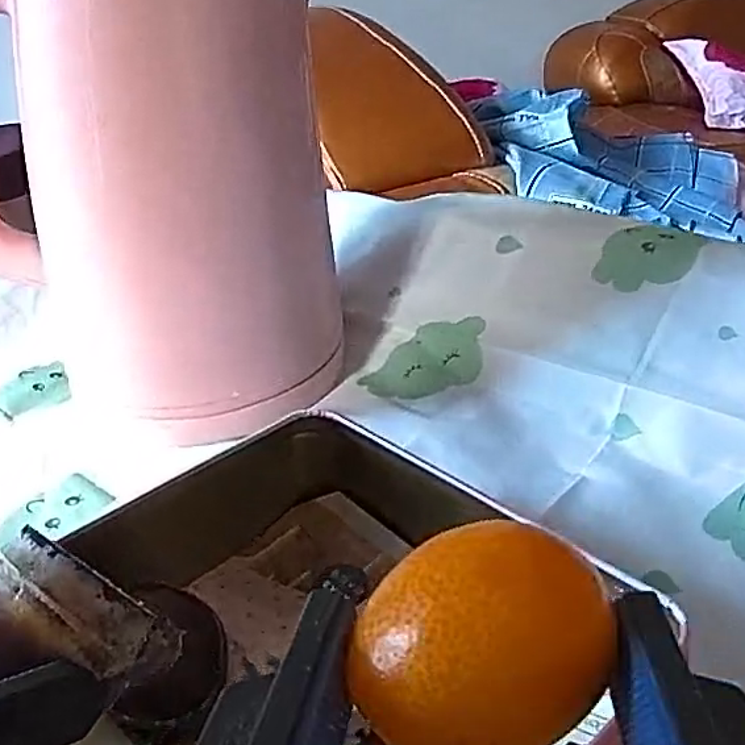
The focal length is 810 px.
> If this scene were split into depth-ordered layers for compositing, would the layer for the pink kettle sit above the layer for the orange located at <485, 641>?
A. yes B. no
B
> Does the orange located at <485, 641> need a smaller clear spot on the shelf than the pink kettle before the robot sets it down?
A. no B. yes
B
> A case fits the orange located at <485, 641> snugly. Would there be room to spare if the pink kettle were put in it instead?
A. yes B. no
B
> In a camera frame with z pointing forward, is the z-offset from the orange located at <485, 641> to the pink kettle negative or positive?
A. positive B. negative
A
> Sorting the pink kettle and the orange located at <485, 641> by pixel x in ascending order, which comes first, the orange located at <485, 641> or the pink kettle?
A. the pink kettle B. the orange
A
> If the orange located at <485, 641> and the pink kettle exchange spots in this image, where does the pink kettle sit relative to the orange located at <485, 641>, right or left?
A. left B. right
B
